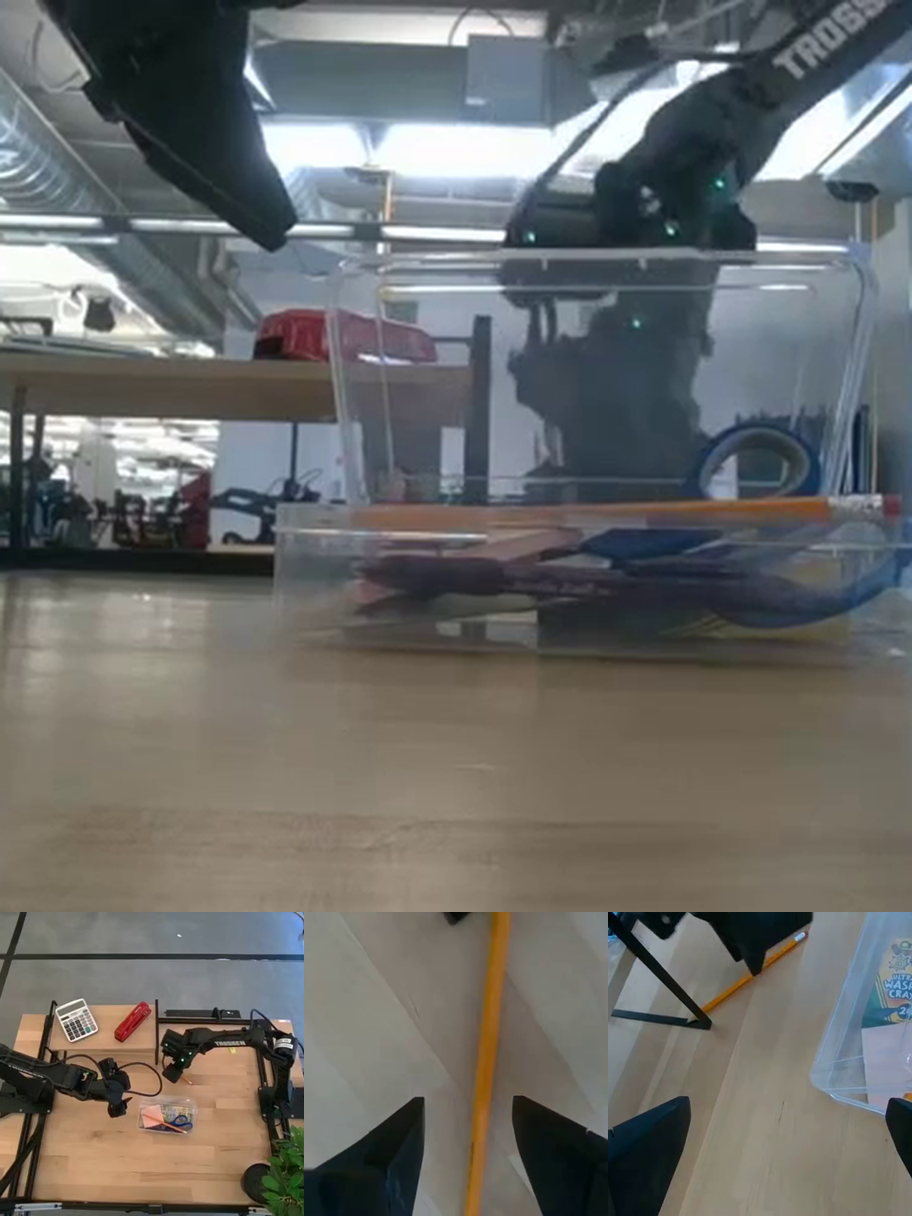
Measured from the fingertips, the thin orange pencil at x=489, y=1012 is 2 in away.
